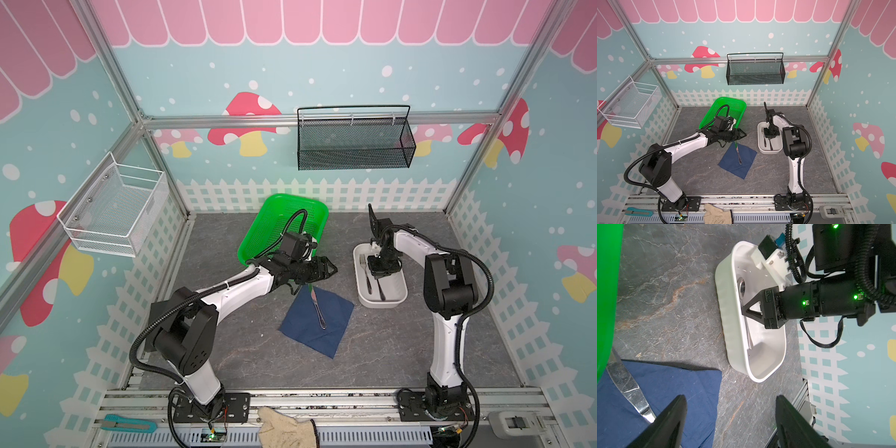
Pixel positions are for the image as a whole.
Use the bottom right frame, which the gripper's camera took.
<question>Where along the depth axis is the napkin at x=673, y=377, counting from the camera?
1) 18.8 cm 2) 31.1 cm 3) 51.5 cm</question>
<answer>1</answer>
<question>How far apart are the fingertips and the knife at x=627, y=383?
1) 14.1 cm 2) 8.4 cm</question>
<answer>1</answer>
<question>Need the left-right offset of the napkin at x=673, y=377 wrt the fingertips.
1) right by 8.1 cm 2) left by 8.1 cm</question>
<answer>2</answer>
